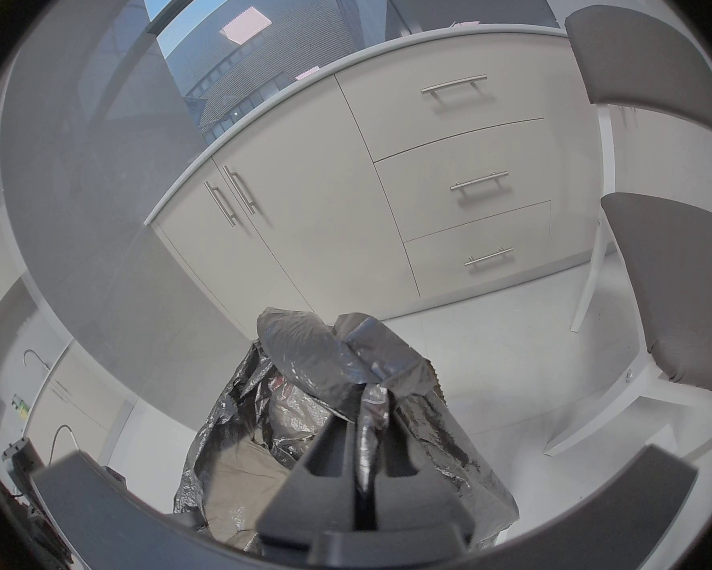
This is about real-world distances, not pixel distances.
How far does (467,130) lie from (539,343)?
0.60m

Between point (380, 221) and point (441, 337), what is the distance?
1.390 feet

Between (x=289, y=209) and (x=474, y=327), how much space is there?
0.67 m

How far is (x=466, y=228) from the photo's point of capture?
50.5cm

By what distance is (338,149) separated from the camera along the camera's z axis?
0.42 meters

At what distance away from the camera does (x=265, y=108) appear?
359mm

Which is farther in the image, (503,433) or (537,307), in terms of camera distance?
(537,307)

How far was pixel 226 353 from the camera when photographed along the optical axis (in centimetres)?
76.3

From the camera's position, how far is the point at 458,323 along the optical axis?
0.66 metres

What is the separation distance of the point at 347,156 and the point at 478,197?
1.101ft

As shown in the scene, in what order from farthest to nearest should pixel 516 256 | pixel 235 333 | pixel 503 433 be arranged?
pixel 235 333 > pixel 516 256 > pixel 503 433

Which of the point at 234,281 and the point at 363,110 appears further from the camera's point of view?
the point at 234,281

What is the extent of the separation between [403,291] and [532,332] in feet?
1.42

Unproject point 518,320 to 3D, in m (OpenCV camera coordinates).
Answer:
(0.525, 0.112, 0.557)

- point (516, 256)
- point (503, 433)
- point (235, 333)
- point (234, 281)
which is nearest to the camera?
point (503, 433)

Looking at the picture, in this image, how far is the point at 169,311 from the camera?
1.916ft

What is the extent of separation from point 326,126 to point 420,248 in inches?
15.27

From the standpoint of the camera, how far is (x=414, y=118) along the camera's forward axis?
0.36 metres

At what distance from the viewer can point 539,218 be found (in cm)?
44.9

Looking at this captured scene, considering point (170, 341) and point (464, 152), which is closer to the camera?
point (464, 152)

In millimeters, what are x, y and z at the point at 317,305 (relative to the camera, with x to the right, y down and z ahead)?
(-136, 72, 725)

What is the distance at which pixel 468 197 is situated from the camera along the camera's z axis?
0.46 metres

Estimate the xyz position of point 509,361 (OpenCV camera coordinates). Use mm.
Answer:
(434, 216, 482)
